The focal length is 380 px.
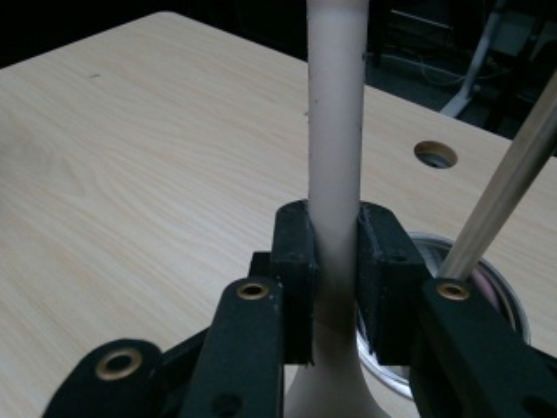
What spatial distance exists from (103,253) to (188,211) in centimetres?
8.1

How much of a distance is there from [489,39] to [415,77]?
1.265 feet

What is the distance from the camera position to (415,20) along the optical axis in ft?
6.193

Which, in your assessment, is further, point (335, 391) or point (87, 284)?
point (87, 284)

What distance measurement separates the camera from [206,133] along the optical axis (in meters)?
0.444

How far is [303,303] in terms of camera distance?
7.6cm

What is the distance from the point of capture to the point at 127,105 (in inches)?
18.96

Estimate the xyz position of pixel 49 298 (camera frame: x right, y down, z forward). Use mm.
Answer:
(-177, 70, 302)

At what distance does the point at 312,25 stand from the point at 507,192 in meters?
0.142

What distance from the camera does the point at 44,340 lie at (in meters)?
0.279

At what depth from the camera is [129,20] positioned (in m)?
1.490

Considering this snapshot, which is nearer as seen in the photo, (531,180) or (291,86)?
(531,180)

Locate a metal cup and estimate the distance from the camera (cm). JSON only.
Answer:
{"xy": [498, 289], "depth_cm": 29.6}

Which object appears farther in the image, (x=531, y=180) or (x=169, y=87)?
(x=169, y=87)

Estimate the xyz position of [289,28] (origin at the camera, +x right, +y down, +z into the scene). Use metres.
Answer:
(0.047, -0.719, 1.505)

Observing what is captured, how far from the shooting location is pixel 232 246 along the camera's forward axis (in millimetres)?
337

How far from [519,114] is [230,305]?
1.142 metres

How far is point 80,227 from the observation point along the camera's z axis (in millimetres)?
352

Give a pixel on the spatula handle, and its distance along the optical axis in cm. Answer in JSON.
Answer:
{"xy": [335, 131], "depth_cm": 8.4}
